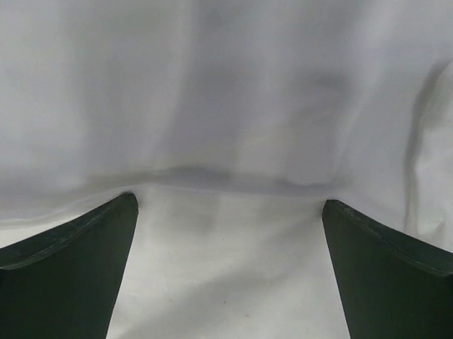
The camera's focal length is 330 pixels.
[request] how far till the fingertips are even with the white cloth at <269, 89>
[reply] 2.2 centimetres
[request] Identify whether the white cloth at <269, 89> is left or right of the gripper in the image.
[reply] Right
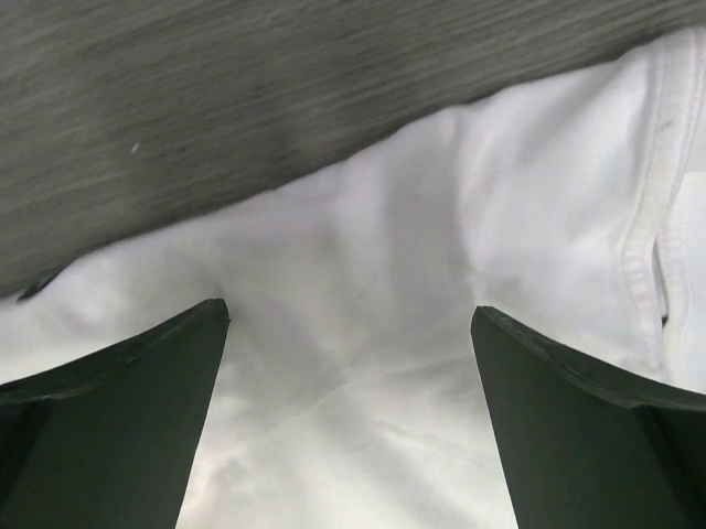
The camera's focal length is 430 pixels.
[request] how far till the fingertips are even with the white cloth at <523, 201>
[reply] 3.4 centimetres
[request] Identify whether the white cloth at <523, 201> is left or right of the gripper in the image.
[reply] Right
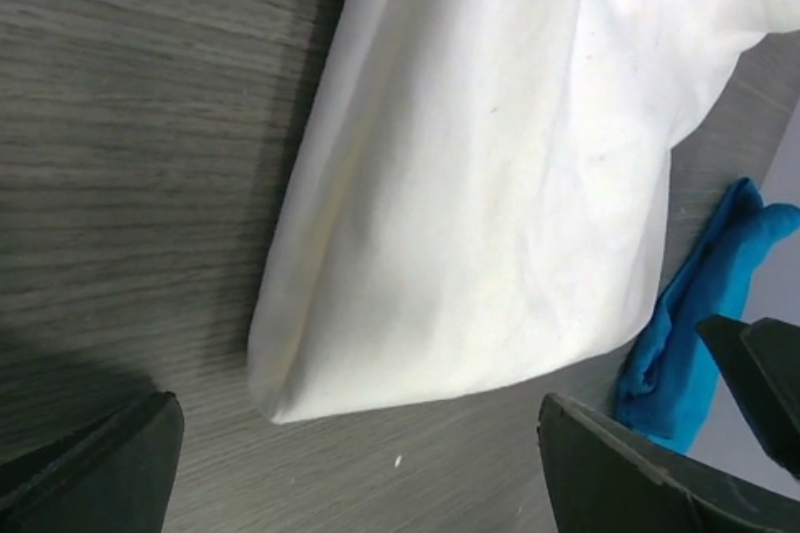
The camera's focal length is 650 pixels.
[request] how far till the fingertips are even with the white cloth at <466, 245>
[reply] 4.1 centimetres
[request] Identify whether the white cloth at <466, 245> is left or right of the gripper in the image.
[reply] Right
